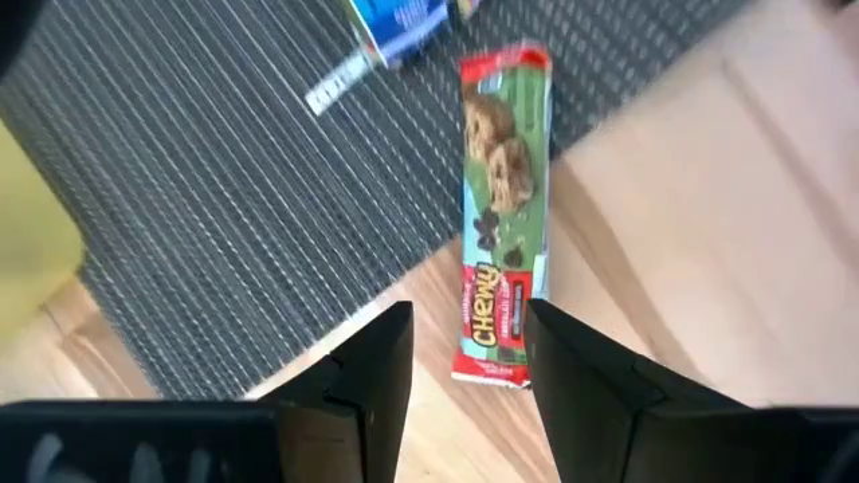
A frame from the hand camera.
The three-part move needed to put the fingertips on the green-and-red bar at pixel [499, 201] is 0.7 inches right, 0.5 inches up and 2.9 inches forward.
